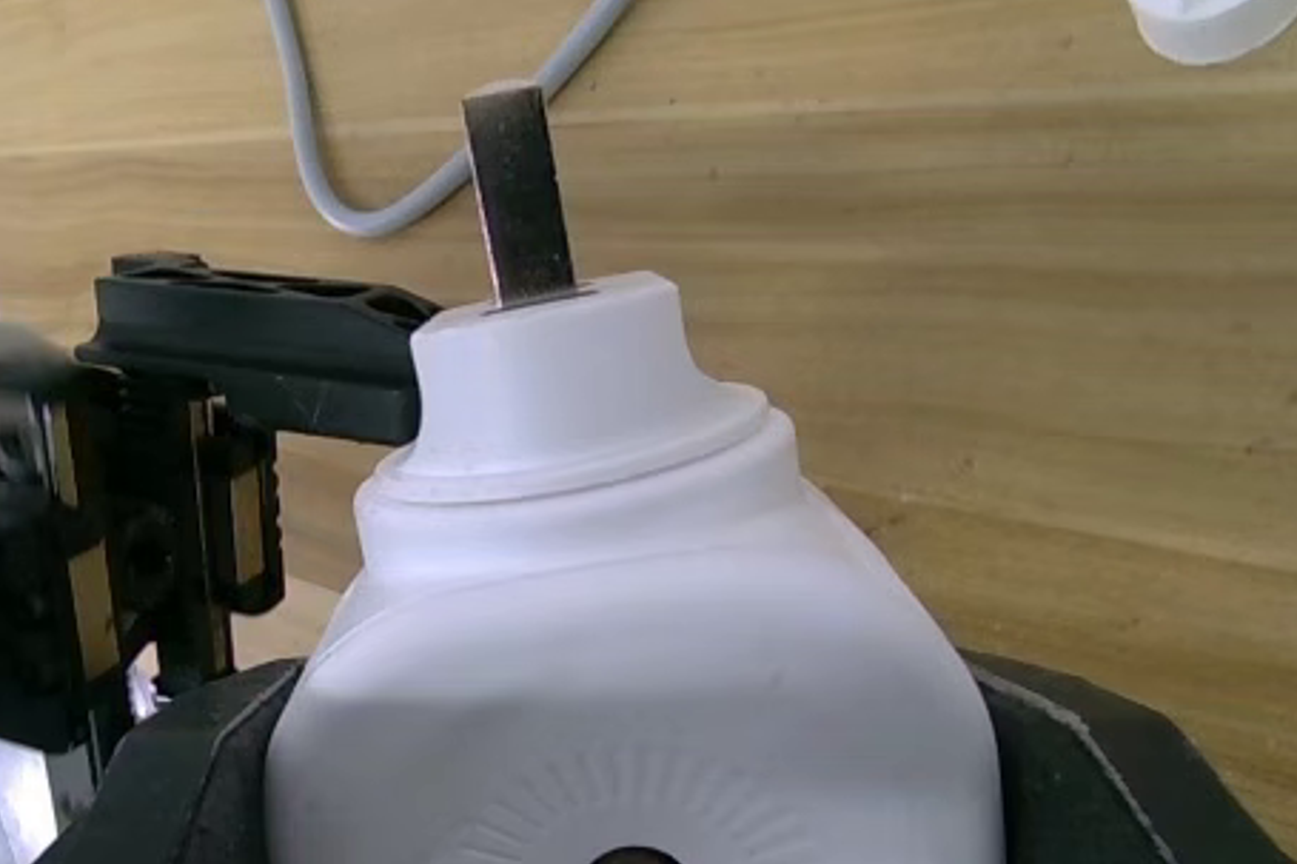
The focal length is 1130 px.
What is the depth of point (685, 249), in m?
0.264
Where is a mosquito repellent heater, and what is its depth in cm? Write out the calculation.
Location: (637, 856)
Edge pixels: (305, 671), (927, 613)
Size in pixels = √((927 - 305)² + (671 - 613)²) = 625 px
True size ≈ 4.6 cm
Distance from the camera = focal length × true size / size in pixels = 1130 × 4.6 / 625 = 8.3 cm
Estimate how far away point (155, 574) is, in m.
0.166
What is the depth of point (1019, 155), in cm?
21.7
